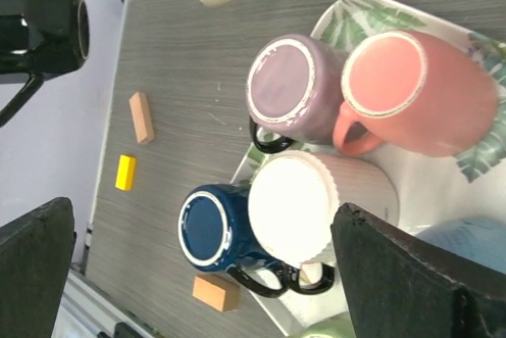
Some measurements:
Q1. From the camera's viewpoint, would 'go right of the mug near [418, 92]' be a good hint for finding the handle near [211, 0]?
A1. no

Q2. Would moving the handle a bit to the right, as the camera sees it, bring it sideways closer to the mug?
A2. yes

